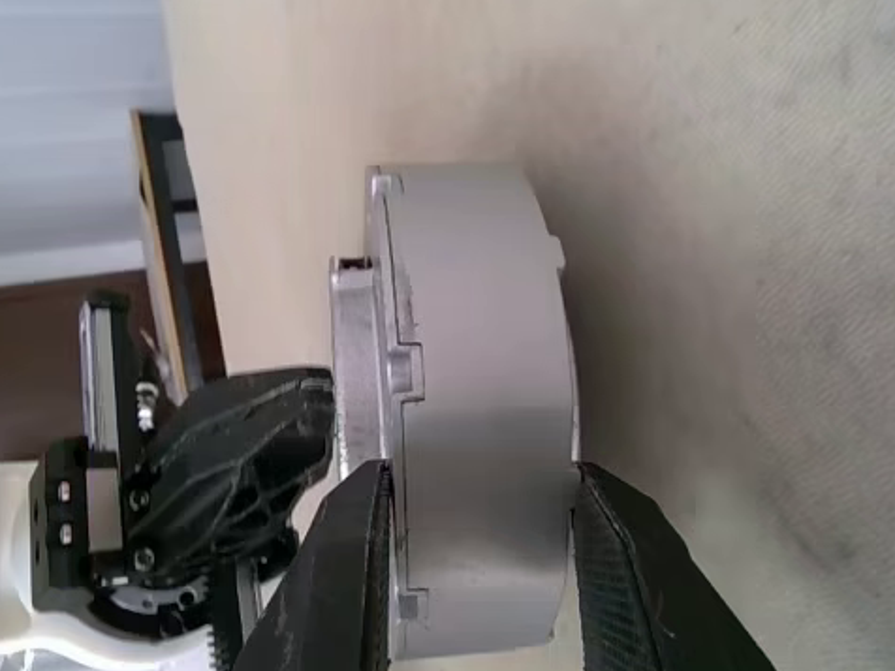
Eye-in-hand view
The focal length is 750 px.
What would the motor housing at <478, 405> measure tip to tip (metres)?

0.071

